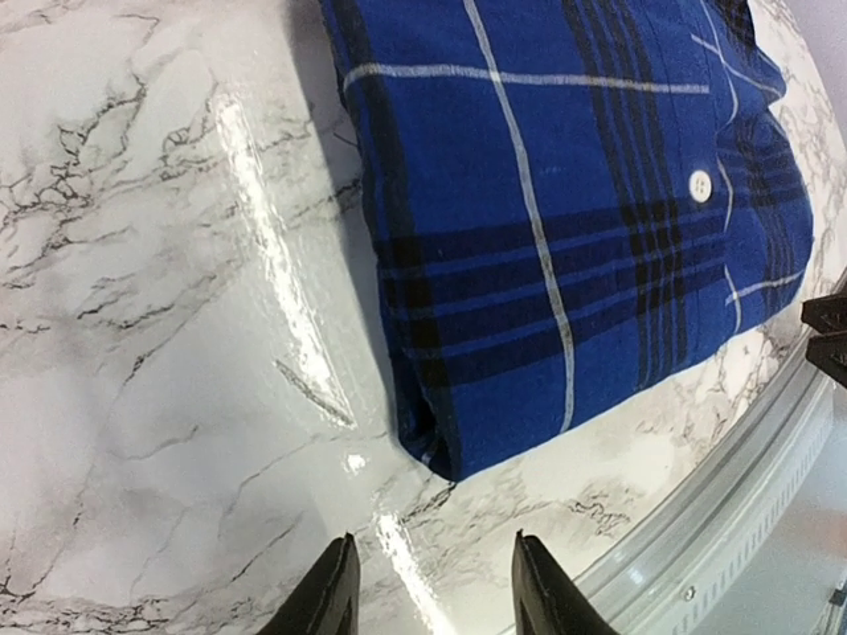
<question>As seen from the camera, a string stretched from the white button at (702, 181) to the gripper would run in which direction, right or left?</question>
<answer>Left</answer>
<question>Which side of the image centre has room free of the plaid cloth at (557, 271), right or left?</question>
<answer>Left</answer>
